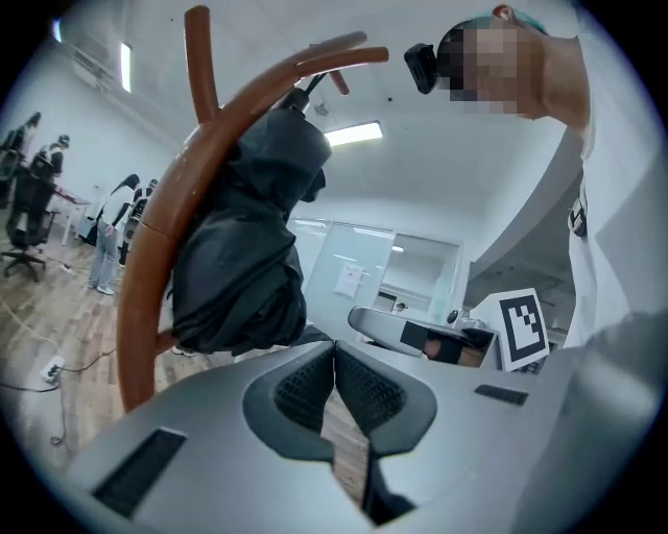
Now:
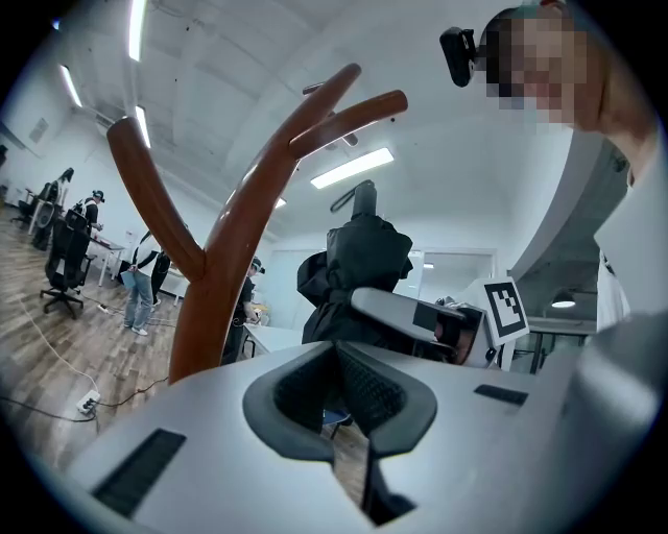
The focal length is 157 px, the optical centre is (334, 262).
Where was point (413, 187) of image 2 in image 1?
[397, 169]
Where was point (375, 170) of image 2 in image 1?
[363, 143]
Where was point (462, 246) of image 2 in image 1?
[433, 233]
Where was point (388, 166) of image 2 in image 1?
[377, 142]
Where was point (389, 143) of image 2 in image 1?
[380, 120]
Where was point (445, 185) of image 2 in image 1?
[428, 173]
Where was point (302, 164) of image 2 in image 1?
hidden
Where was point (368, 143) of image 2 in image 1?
[360, 116]
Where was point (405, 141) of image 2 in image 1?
[395, 123]
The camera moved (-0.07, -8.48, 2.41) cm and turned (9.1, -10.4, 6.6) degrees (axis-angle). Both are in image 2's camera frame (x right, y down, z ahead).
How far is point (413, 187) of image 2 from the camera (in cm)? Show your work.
Match in image 1: (397, 169)
Lens distortion: too large to triangulate
Depth ≈ 279.2 cm
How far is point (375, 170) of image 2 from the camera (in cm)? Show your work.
Match in image 1: (363, 143)
Lens distortion: too large to triangulate
Depth ≈ 276.5 cm
